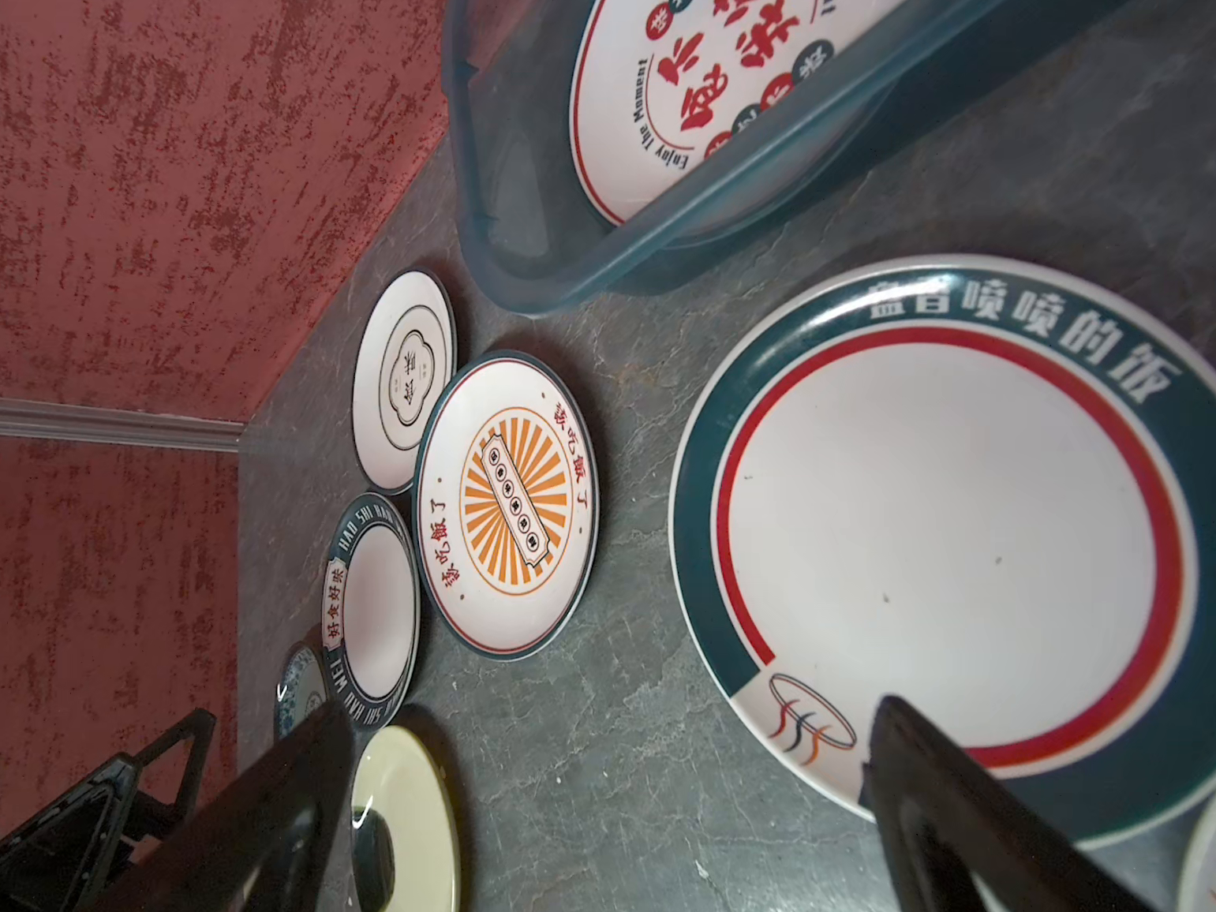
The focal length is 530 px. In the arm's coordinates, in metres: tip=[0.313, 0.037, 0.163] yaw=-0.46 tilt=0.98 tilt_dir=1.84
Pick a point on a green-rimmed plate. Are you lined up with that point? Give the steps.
Green-rimmed plate: pixel (944, 546)
Spot straight below the gripper: (871, 635)
Offset right in the picture ≈ 0.026 m
Offset up in the picture ≈ 0.030 m
Picture right, in the arm's axes = (cos(yaw), sin(yaw)) = (cos(-0.46), sin(-0.46)) = (0.896, -0.444)
Picture up, in the arm's axes = (-sin(yaw), cos(yaw)) = (0.444, 0.896)
Move = offset right · picture right + offset up · picture up = 0.026 · (0.896, -0.444) + 0.030 · (0.444, 0.896) = (0.037, 0.015) m
Goal = tip + move = (0.313, 0.037) + (0.037, 0.015) = (0.350, 0.052) m
Distance to move = √(0.037² + 0.015²) = 0.040 m
Lined up (within 0.02 m)? 0.040 ≥ 0.02, so no
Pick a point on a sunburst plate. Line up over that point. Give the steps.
Sunburst plate: pixel (510, 505)
Spot straight below the gripper: (871, 635)
Offset right in the picture ≈ -0.213 m
Offset up in the picture ≈ 0.055 m
Picture right, in the arm's axes = (cos(yaw), sin(yaw)) = (cos(-0.46), sin(-0.46)) = (0.896, -0.444)
Picture up, in the arm's axes = (-sin(yaw), cos(yaw)) = (0.444, 0.896)
Move = offset right · picture right + offset up · picture up = -0.213 · (0.896, -0.444) + 0.055 · (0.444, 0.896) = (-0.166, 0.144) m
Goal = tip + move = (0.313, 0.037) + (-0.166, 0.144) = (0.147, 0.181) m
Distance to move = √((-0.166)² + 0.144²) = 0.220 m
Lined up to begin with (within 0.02 m)? 0.220 ≥ 0.02, so no
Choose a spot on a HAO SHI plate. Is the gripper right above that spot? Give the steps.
HAO SHI plate: pixel (376, 603)
Spot straight below the gripper: (871, 635)
Offset right in the picture ≈ -0.408 m
Offset up in the picture ≈ -0.016 m (measured parallel to the ground, though from here the point appears above the landing spot)
Picture right, in the arm's axes = (cos(yaw), sin(yaw)) = (cos(-0.46), sin(-0.46)) = (0.896, -0.444)
Picture up, in the arm's axes = (-sin(yaw), cos(yaw)) = (0.444, 0.896)
Move = offset right · picture right + offset up · picture up = -0.408 · (0.896, -0.444) + (-0.016) · (0.444, 0.896) = (-0.373, 0.167) m
Goal = tip + move = (0.313, 0.037) + (-0.373, 0.167) = (-0.060, 0.204) m
Distance to move = √((-0.373)² + 0.167²) = 0.409 m
Lined up (within 0.02 m)? 0.409 ≥ 0.02, so no
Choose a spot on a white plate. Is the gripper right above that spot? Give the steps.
White plate: pixel (403, 383)
Spot straight below the gripper: (871, 635)
Offset right in the picture ≈ -0.369 m
Offset up in the picture ≈ 0.163 m
Picture right, in the arm's axes = (cos(yaw), sin(yaw)) = (cos(-0.46), sin(-0.46)) = (0.896, -0.444)
Picture up, in the arm's axes = (-sin(yaw), cos(yaw)) = (0.444, 0.896)
Move = offset right · picture right + offset up · picture up = -0.369 · (0.896, -0.444) + 0.163 · (0.444, 0.896) = (-0.258, 0.310) m
Goal = tip + move = (0.313, 0.037) + (-0.258, 0.310) = (0.055, 0.347) m
Distance to move = √((-0.258)² + 0.310²) = 0.403 m
Lined up (within 0.02 m)? 0.403 ≥ 0.02, so no
